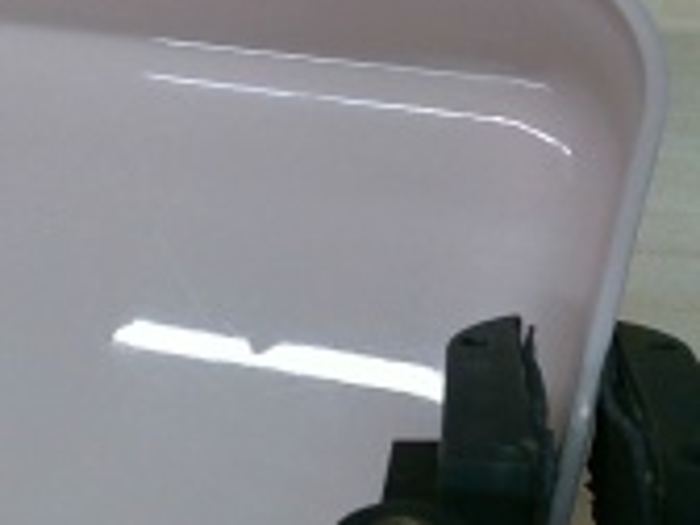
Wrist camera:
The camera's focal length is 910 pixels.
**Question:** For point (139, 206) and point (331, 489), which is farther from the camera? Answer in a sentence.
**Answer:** Of point (139, 206) and point (331, 489), the more remote from the camera is point (139, 206).

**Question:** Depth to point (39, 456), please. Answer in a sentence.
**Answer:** In this image, the depth of point (39, 456) is roughly 17.8 centimeters.

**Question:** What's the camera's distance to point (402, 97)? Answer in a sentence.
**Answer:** The camera sees point (402, 97) at a depth of 17.5 centimeters.

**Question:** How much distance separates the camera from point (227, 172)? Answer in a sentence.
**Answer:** Seen from the camera, point (227, 172) lies at a depth of 18.3 centimeters.

